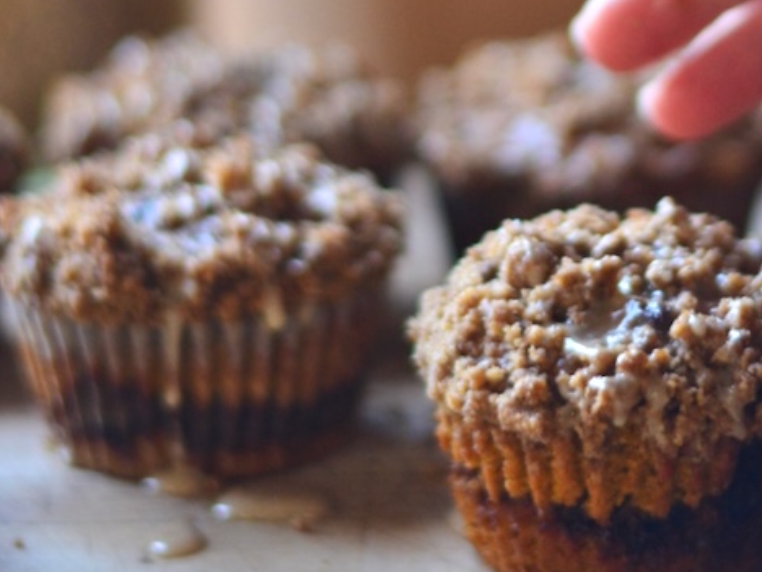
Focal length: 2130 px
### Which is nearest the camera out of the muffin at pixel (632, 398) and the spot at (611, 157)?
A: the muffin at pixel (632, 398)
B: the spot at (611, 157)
A

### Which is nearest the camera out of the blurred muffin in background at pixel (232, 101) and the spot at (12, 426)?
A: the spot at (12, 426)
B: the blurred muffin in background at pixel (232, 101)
A

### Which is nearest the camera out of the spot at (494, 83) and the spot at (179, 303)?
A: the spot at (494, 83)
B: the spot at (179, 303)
B

